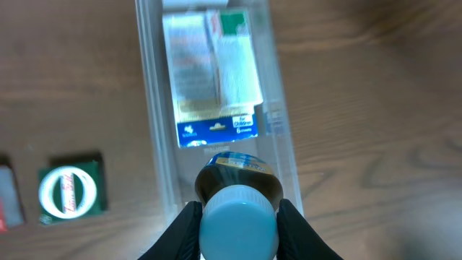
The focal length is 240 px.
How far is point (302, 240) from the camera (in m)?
0.064
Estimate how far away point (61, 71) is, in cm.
29.5
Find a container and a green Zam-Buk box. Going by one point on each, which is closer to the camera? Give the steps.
Container: pixel (180, 162), depth ≈ 30.9 cm
Green Zam-Buk box: pixel (71, 188), depth ≈ 26.1 cm
Depths: 26.1 < 30.9
Answer: green Zam-Buk box
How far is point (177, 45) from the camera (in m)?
0.289
